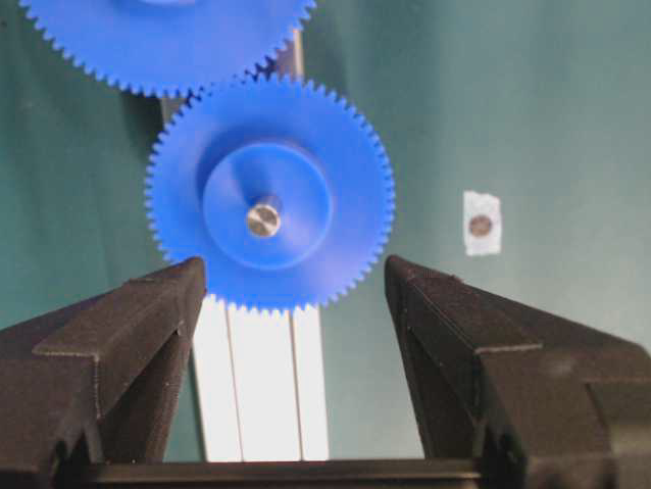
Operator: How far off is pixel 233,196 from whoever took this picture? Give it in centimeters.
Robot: 25.6cm
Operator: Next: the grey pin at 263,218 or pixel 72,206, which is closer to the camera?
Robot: The grey pin at 263,218
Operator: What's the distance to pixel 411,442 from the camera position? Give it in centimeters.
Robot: 36.3cm
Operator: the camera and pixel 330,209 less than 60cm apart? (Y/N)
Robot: Y
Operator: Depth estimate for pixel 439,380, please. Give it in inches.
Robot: 5.3in
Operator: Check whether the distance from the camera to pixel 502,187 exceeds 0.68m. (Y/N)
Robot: N
